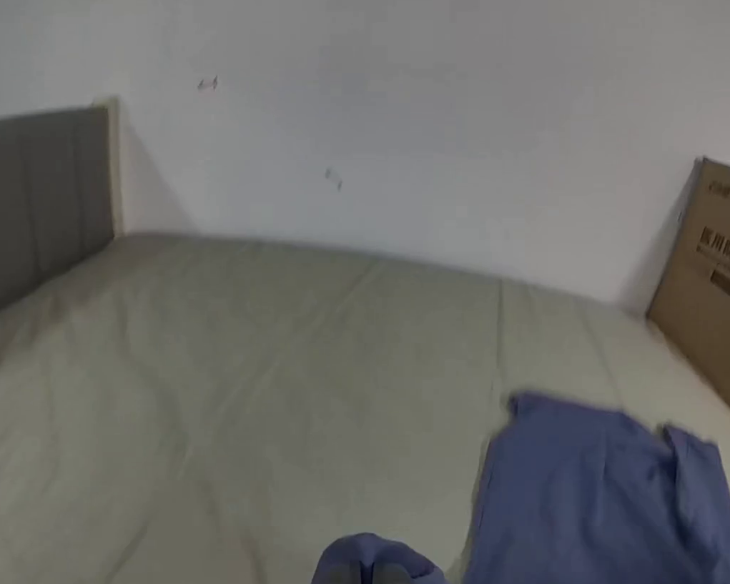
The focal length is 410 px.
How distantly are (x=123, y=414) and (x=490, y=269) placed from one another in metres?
0.89

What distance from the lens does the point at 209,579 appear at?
22.0cm

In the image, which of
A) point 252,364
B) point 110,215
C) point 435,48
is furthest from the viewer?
point 110,215

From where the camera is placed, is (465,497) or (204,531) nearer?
(204,531)

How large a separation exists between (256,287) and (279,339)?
21.1cm

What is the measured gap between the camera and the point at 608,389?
1.863 feet

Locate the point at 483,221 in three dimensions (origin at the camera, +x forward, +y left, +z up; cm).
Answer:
(98.2, -29.0, 18.2)

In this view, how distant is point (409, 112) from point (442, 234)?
1.010 ft

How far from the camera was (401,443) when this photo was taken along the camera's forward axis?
39.2cm

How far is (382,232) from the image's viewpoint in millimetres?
1017

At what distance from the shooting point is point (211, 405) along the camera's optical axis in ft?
1.34

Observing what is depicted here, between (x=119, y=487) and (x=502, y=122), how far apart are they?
1.00 metres

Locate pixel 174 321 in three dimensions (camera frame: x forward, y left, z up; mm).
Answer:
(588, 296, -35)

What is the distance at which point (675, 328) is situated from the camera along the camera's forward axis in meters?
0.88

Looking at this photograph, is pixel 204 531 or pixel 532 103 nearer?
pixel 204 531

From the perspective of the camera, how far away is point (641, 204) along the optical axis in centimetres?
91.4

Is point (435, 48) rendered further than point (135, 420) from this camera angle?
Yes

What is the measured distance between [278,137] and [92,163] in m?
0.46

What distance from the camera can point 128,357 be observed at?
18.83 inches

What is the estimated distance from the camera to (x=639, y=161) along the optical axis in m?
0.88

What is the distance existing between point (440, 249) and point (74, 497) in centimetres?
92.1

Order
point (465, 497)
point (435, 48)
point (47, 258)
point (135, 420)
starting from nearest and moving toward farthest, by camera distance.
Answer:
point (465, 497) < point (135, 420) < point (47, 258) < point (435, 48)

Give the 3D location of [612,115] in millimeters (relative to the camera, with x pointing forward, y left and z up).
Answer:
(847, -596, 474)
